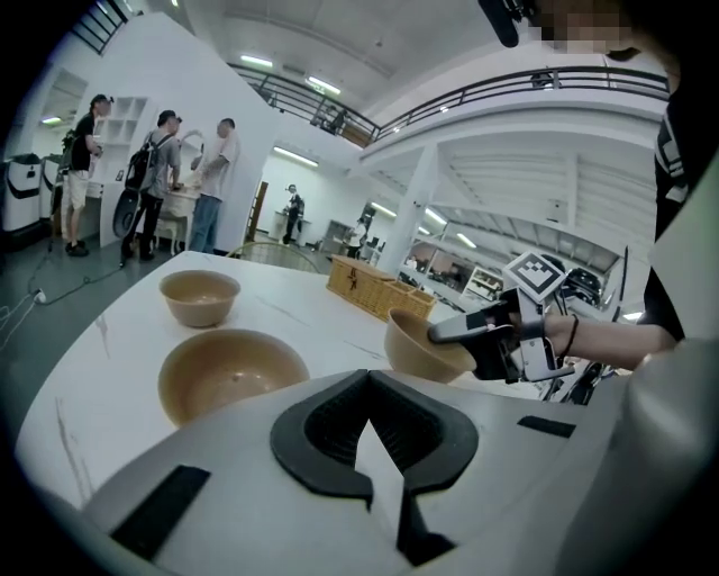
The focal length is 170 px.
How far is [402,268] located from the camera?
1.982 metres

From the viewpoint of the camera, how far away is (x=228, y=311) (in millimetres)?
206

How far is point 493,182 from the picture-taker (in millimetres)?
2177

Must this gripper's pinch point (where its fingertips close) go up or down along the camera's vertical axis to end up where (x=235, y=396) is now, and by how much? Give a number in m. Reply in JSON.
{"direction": "down", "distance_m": 0.053}

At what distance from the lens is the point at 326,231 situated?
501.1cm

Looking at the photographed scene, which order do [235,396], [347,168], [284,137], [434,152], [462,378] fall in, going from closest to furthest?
[235,396]
[462,378]
[434,152]
[284,137]
[347,168]

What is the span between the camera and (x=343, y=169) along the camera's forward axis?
4.457 m

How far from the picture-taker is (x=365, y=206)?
5.110 metres

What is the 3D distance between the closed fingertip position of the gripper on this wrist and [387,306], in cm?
31.0

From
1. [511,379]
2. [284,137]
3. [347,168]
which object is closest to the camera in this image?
[511,379]

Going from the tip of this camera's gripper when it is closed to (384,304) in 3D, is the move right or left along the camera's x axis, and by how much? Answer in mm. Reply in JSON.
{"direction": "right", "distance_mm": 44}

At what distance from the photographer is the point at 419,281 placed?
1818 millimetres

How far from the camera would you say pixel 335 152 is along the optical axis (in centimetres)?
341.6

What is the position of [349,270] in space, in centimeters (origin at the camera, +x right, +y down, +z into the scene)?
(-3.9, -4.3, 46.2)

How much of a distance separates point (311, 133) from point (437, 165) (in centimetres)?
301.6

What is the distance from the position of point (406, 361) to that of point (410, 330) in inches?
2.94

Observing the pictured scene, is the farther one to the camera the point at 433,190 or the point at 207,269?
the point at 433,190

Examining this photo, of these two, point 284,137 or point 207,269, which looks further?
point 284,137

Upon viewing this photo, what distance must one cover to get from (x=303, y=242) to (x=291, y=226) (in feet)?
2.459

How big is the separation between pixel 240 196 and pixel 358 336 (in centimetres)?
255.4

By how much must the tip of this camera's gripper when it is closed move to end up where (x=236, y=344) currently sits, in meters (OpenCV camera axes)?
(-0.136, 0.005, 0.032)

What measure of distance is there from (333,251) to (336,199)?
160.3 cm

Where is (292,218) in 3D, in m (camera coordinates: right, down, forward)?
(-1.790, -1.692, 3.922)

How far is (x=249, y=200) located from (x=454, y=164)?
319.6 cm

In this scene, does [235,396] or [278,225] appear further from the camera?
[278,225]

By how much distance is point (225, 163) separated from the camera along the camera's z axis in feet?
4.242

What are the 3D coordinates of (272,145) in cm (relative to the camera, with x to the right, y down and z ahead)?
(-124.2, -190.7, 175.1)
